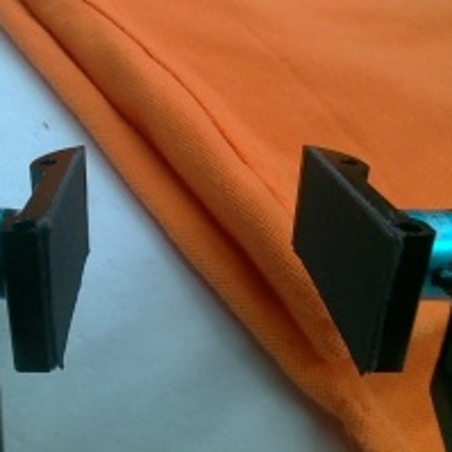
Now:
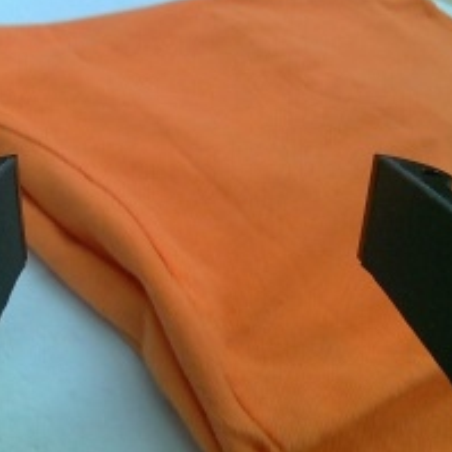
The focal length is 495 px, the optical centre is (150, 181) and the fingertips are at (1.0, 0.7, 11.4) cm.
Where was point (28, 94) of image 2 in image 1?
out of view
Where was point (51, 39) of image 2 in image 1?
out of view
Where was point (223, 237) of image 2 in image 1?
[296, 122]
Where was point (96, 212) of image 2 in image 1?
[155, 91]
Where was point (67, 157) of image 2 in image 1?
[123, 25]
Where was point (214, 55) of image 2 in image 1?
out of view
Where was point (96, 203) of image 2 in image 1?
[155, 80]
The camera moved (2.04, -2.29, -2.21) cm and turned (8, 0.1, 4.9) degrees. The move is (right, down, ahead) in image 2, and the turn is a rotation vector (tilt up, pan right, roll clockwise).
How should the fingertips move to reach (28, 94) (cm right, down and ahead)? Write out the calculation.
Same point in image 1: out of view, so can't triangulate
Depth ≈ 23.4 cm
Right of the camera = (x - centre x) * depth / focal length = (28 - 150) * 23.4 / 495 = -5.8 cm
Down from the camera = (y - centre y) * depth / focal length = (94 - 181) * 23.4 / 495 = -4.1 cm
Offset = (right, down, depth) - fingertips = (-5.8, -4.1, 23.4) - (1.0, 0.7, 11.4) = (-6.8, -4.8, 12.0) cm
Would the fingertips close on that exact spot? no
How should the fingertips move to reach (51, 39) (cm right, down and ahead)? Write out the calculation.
Same point in image 1: out of view, so can't triangulate
Depth ≈ 27.7 cm
Right of the camera = (x - centre x) * depth / focal length = (51 - 150) * 27.7 / 495 = -5.5 cm
Down from the camera = (y - centre y) * depth / focal length = (39 - 181) * 27.7 / 495 = -7.9 cm
Offset = (right, down, depth) - fingertips = (-5.5, -7.9, 27.7) - (1.0, 0.7, 11.4) = (-6.5, -8.6, 16.3) cm
Would the fingertips close on that exact spot? no
